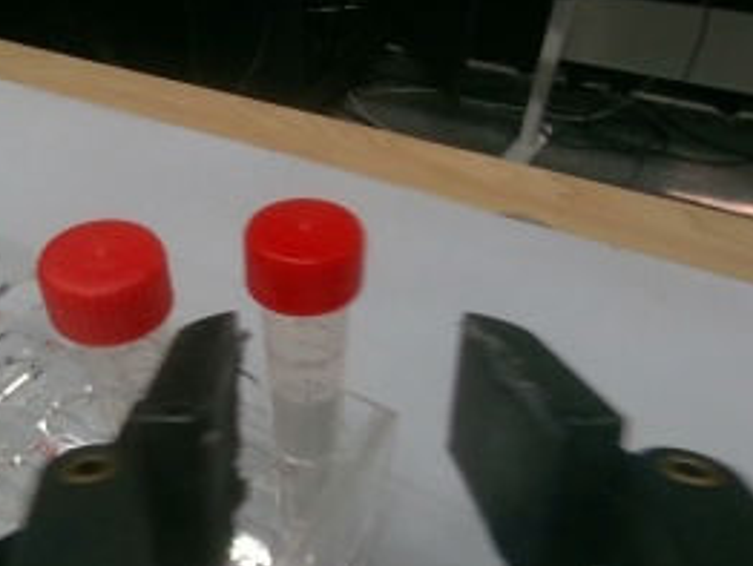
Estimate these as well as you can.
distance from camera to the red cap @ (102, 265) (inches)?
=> The scene depth at the red cap @ (102, 265) is 3.9 in.
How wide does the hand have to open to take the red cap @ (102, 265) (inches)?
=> For the red cap @ (102, 265), the width is 0.8 in.
